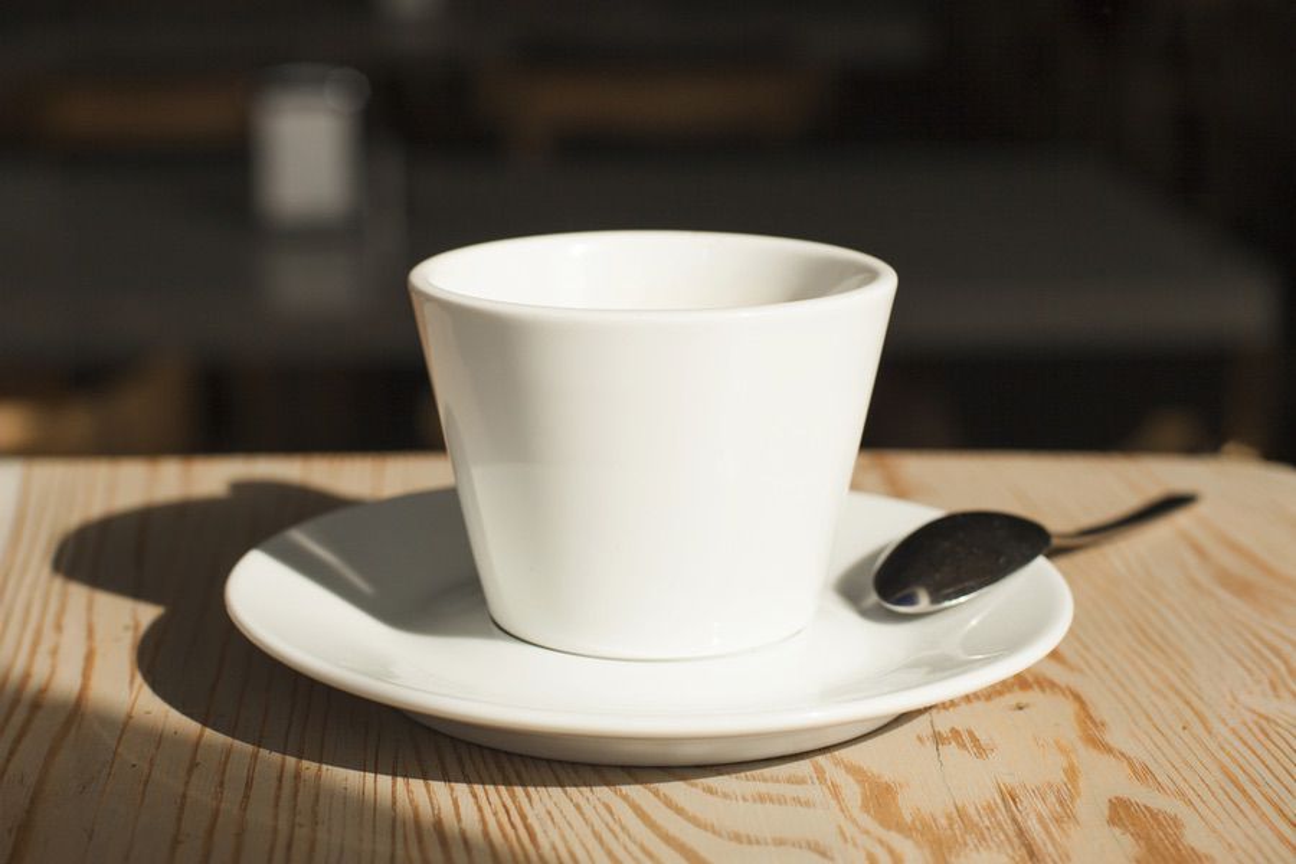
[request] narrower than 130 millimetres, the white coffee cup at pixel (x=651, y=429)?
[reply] Yep
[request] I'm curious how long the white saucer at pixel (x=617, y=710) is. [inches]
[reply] About 5.5 inches.
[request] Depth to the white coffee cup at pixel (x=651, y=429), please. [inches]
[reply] Somewhere near 15.5 inches.
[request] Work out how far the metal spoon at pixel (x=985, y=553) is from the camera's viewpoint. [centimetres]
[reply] Approximately 44.0 centimetres.
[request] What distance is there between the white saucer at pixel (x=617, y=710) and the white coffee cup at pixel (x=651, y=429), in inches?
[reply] approx 1.9 inches
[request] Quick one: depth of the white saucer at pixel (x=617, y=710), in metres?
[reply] About 0.382 metres.
